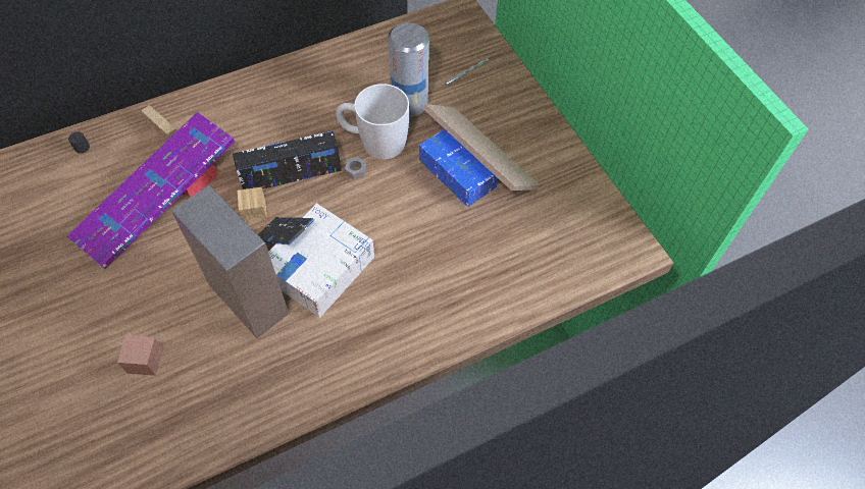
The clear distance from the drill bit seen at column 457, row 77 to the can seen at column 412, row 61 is 0.04 m.
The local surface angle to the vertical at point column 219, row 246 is 90°.
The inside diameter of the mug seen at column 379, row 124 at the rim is 0.07 m.
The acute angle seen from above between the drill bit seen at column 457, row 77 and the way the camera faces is 50°.
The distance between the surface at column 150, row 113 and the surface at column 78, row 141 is 0.10 m.
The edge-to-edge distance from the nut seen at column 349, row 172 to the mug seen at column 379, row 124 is 0.02 m.
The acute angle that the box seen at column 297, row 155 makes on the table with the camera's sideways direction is 17°.
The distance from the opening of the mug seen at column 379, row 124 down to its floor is 0.07 m.
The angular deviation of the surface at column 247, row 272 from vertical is 0°.
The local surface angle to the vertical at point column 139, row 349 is 90°.
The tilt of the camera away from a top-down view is 31°.
